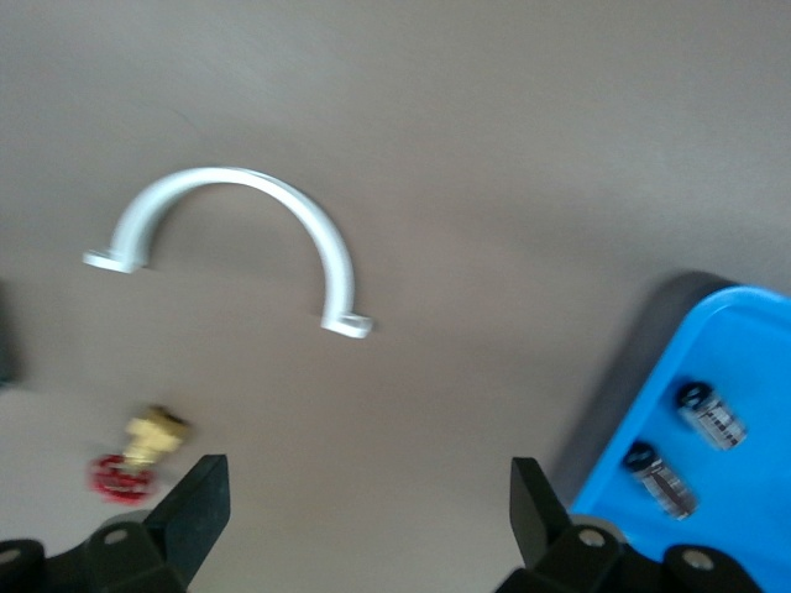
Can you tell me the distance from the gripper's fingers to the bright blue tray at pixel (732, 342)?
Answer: 325 mm
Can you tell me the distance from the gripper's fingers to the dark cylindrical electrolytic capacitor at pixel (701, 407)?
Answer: 291 mm
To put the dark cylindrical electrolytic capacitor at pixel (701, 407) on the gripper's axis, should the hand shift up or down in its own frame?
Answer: down
